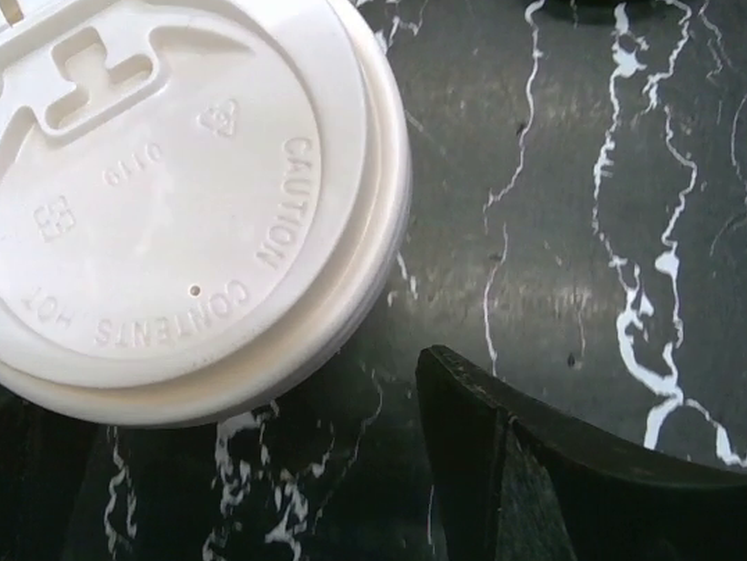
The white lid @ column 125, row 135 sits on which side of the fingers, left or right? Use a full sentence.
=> Horizontally, the white lid @ column 125, row 135 is offset from the gripper to the left.
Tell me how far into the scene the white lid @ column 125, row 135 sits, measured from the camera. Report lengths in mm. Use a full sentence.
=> The distance between the lens and the white lid @ column 125, row 135 is 98 mm.
